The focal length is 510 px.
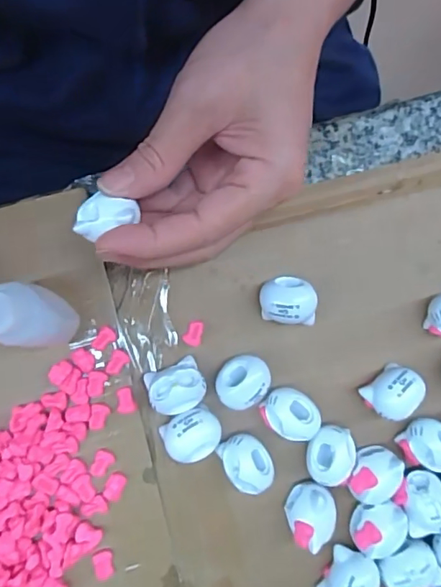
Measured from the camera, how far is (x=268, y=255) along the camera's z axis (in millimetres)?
253

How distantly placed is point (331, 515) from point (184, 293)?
4.74 inches

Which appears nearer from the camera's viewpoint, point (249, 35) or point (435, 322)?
point (249, 35)

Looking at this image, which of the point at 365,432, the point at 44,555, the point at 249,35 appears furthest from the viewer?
the point at 365,432

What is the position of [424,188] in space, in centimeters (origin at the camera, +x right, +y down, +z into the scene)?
(10.3, -5.4, 26.0)

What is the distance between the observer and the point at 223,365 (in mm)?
239

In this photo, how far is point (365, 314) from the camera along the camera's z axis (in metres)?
0.26

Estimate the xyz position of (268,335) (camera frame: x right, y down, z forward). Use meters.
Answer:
(0.023, 0.020, 0.250)

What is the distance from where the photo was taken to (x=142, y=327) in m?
0.25

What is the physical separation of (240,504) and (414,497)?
78mm

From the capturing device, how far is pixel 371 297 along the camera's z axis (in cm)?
25.9

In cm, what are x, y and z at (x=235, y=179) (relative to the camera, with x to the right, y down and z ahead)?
(0.6, -4.5, 19.8)

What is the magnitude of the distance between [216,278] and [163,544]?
0.415 ft

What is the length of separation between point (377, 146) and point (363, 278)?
0.07 meters

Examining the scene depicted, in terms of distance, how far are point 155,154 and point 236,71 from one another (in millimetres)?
44

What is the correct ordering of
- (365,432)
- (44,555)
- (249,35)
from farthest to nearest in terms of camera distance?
(365,432)
(44,555)
(249,35)

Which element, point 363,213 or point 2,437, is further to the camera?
point 363,213

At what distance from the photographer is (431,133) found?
10.64 inches

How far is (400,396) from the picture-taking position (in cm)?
23.5

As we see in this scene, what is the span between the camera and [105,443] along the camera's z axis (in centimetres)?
23.9

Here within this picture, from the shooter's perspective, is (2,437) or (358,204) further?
(358,204)

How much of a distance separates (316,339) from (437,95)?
0.485 feet

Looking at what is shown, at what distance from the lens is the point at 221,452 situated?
0.782ft
